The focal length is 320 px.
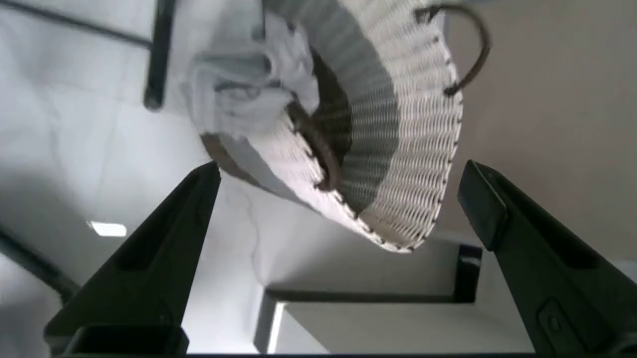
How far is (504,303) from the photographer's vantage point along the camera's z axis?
107.0 centimetres

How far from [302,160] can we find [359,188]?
310mm

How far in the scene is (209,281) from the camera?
2.606ft

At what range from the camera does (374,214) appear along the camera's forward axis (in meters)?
0.619

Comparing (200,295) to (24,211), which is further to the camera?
(200,295)

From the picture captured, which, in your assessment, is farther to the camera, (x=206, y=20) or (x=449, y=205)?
(x=449, y=205)

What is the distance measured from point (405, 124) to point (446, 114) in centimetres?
9.2

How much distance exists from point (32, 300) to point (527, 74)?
4.336 feet

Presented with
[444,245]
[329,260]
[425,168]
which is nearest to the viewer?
[425,168]

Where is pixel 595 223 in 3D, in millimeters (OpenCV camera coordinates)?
(689, 109, 777)

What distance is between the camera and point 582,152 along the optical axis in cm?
80.9

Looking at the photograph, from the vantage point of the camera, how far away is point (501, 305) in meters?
1.076

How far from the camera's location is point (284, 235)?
89.3cm

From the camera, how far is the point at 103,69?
66.3cm

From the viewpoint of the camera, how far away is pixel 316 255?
0.946m

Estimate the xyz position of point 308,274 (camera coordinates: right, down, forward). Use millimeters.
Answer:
(-21, 279, 932)

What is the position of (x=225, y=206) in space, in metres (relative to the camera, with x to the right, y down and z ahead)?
(-0.225, 0.069, 0.807)

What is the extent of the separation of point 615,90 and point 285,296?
0.984m

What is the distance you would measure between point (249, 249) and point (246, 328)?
210mm

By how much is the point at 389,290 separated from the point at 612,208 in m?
0.649

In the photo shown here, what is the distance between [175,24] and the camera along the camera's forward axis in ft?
2.389

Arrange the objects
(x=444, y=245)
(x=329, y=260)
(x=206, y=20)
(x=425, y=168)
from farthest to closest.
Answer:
(x=444, y=245) > (x=329, y=260) > (x=206, y=20) > (x=425, y=168)

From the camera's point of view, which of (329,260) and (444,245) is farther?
(444,245)
